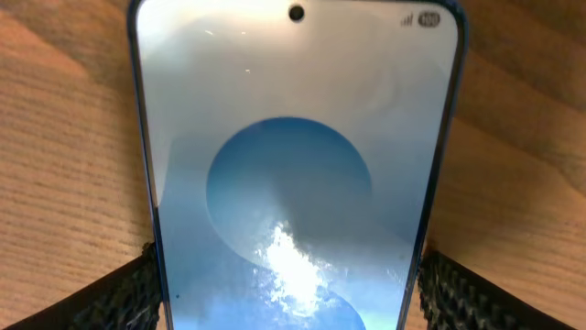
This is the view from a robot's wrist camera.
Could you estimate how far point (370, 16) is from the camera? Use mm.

approximately 62 mm

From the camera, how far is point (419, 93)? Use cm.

approximately 6.9 cm

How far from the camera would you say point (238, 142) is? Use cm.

approximately 7.2 cm

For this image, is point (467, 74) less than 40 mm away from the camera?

no

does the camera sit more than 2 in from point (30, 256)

yes

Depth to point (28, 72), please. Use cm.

approximately 7.6 cm

